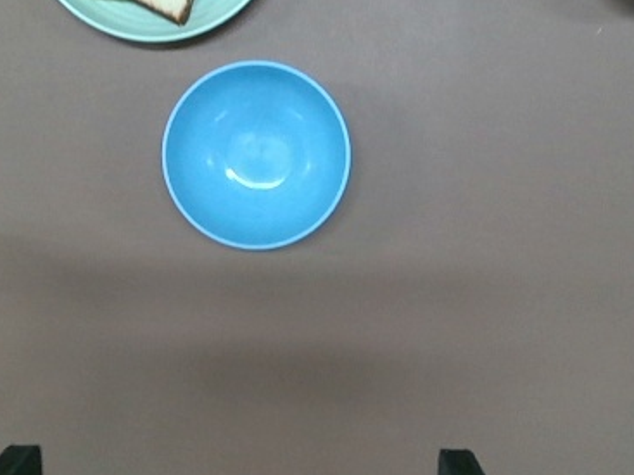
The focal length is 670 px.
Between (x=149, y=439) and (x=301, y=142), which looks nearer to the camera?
(x=301, y=142)

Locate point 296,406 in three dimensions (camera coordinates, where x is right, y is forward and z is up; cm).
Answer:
(-1.8, 56.0, -14.0)

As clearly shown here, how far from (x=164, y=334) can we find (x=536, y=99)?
0.350 meters

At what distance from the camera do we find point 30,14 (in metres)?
0.508

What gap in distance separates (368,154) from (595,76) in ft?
0.603

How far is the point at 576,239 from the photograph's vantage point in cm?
54.0

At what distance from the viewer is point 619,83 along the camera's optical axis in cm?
52.2

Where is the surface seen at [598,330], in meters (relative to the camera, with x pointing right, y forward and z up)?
(0.226, 0.552, -0.075)

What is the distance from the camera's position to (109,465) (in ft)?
1.860

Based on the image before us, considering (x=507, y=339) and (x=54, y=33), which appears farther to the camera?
(x=507, y=339)

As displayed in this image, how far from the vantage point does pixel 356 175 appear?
0.531m

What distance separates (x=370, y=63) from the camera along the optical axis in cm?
51.7

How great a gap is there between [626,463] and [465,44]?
1.208 ft

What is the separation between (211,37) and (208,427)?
0.319 m

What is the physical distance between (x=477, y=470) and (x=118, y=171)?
0.445 meters

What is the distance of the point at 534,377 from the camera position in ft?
1.829

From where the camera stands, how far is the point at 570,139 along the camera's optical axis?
0.528 meters

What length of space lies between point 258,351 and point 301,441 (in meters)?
0.085

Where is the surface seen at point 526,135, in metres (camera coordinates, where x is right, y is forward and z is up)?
(0.162, 0.527, 0.080)

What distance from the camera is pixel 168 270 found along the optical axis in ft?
1.775

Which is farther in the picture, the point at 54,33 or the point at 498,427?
the point at 498,427
